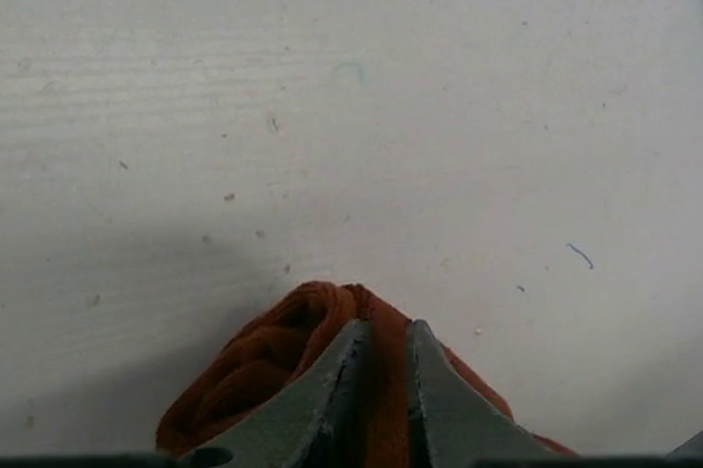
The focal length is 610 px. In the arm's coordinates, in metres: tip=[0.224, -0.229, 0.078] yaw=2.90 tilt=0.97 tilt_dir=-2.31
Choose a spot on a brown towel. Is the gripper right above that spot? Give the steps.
Brown towel: pixel (279, 345)
Going straight down, the gripper lands at: (321, 307)
Offset right in the image ≈ -0.013 m
Offset up in the image ≈ -0.009 m
Image right, in the arm's axes = (cos(yaw), sin(yaw)) = (cos(2.90), sin(2.90)) = (-0.971, 0.239)
Image up, in the arm's axes = (-sin(yaw), cos(yaw)) = (-0.239, -0.971)
Move = offset right × image right + offset up × image up = -0.013 × (-0.971, 0.239) + (-0.009) × (-0.239, -0.971) = (0.015, 0.006) m
Goal = tip + move = (0.224, -0.229) + (0.015, 0.006) = (0.239, -0.223) m
Distance to move = √(0.015² + 0.006²) = 0.016 m
Lined up (within 0.02 m)? 0.016 < 0.02, so yes
